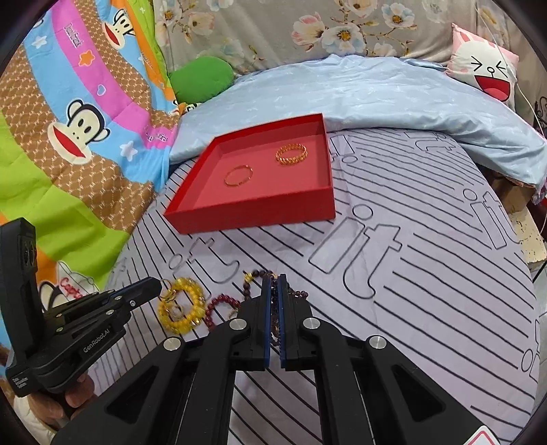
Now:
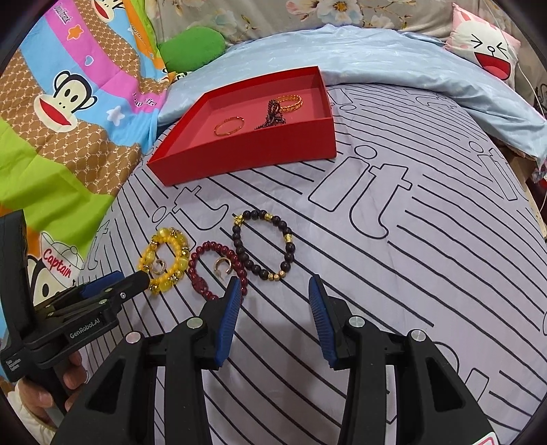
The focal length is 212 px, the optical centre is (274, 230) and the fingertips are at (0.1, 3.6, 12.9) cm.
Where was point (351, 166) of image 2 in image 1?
[348, 228]
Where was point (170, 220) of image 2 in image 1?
[186, 269]
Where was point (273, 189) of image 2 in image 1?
[278, 250]
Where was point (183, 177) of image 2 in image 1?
[196, 228]
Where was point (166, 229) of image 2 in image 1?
[183, 278]
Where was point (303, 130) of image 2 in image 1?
[305, 197]
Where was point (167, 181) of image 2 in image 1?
[181, 229]
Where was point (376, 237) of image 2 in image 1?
[364, 297]
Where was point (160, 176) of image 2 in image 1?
[175, 225]
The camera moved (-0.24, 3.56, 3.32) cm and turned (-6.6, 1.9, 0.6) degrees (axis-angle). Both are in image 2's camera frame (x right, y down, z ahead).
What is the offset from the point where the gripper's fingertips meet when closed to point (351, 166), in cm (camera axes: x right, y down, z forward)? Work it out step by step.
Same point in image 1: (348, 228)
Lens distortion: too large to triangulate
Depth ≈ 20.2 cm
Right of the camera ≈ 8.0 cm
Down from the camera ≈ -6.6 cm
From the fingertips = (right, down, depth) - fingertips = (8.0, -6.6, 20.2) - (0.1, 3.6, 12.9) = (7.9, -10.2, 7.3) cm
If I closed now, would that point be between the fingertips? no
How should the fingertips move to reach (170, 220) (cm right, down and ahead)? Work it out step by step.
Same point in image 1: (186, 269)
Lens distortion: too large to triangulate
Depth ≈ 23.4 cm
Right of the camera ≈ -12.6 cm
Down from the camera ≈ -1.2 cm
From the fingertips = (right, down, depth) - fingertips = (-12.6, -1.2, 23.4) - (0.1, 3.6, 12.9) = (-12.7, -4.8, 10.5) cm
If I closed now, would that point be between the fingertips? no
